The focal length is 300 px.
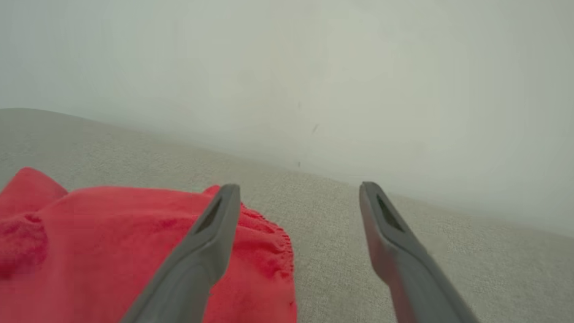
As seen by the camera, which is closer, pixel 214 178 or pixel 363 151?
pixel 214 178

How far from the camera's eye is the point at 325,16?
44.9 cm

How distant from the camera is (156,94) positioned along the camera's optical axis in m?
0.621

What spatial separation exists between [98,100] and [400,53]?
62.3cm

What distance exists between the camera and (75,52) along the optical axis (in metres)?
0.643

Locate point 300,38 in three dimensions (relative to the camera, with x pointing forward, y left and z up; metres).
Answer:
(0.475, -0.021, 0.188)

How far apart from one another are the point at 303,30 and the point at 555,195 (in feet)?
1.573

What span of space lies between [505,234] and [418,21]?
29.6 cm

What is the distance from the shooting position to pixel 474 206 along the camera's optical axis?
0.494 meters

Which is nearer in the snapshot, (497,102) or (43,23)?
(497,102)

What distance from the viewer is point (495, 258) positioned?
0.266 m

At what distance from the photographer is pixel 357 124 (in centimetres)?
50.5

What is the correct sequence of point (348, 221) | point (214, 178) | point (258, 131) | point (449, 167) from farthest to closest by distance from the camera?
point (258, 131), point (449, 167), point (214, 178), point (348, 221)

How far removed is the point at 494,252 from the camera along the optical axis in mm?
273

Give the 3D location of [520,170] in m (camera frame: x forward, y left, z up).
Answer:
(0.443, -0.369, -0.013)

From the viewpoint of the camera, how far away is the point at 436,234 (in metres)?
0.290

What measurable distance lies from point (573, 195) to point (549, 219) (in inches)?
2.14

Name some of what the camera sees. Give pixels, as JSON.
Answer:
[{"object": "mound", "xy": [100, 259]}]
